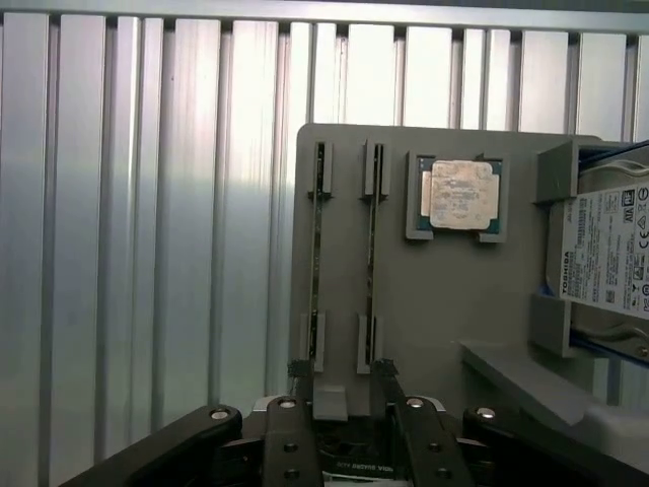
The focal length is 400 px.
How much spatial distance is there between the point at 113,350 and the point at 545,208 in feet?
1.021

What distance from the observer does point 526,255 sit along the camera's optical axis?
0.264 m

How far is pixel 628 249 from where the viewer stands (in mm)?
189

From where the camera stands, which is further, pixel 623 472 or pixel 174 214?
pixel 174 214

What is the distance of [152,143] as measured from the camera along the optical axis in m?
0.275

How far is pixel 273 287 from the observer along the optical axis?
275 millimetres

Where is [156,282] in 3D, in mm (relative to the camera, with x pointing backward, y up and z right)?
(-276, -24, -116)

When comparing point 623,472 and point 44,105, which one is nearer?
point 623,472

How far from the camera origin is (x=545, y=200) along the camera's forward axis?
0.254 meters

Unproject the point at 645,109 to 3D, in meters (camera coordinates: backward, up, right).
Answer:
(-0.271, 0.096, 0.221)

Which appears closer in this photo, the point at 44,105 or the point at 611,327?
the point at 611,327

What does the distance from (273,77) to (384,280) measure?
15.8 cm

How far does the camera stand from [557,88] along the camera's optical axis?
0.888ft

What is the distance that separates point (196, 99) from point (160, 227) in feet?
0.301

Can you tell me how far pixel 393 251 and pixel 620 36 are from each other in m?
0.214

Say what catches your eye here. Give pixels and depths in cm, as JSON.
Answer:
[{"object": "ram", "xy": [371, 254], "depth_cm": 26.0}, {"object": "grey parts tray", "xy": [437, 303], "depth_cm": 26.5}, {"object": "CPU chip", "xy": [462, 196], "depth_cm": 25.2}]

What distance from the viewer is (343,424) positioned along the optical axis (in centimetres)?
23.2

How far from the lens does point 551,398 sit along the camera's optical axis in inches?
6.97
